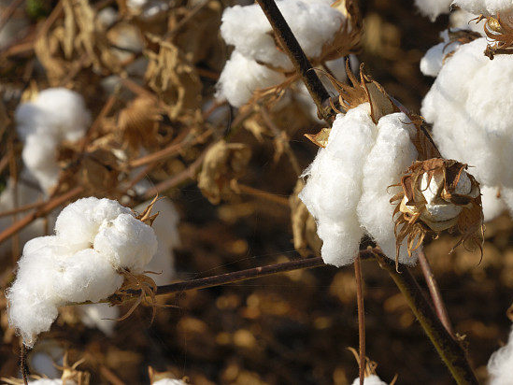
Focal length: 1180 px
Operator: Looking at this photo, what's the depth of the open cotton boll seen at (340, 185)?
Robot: Looks like 52 centimetres.
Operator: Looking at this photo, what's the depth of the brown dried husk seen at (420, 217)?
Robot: Looks like 51 centimetres.
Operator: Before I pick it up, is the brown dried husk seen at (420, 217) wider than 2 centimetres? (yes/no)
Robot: yes
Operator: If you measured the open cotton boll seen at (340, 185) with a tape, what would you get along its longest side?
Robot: 7 centimetres or so.
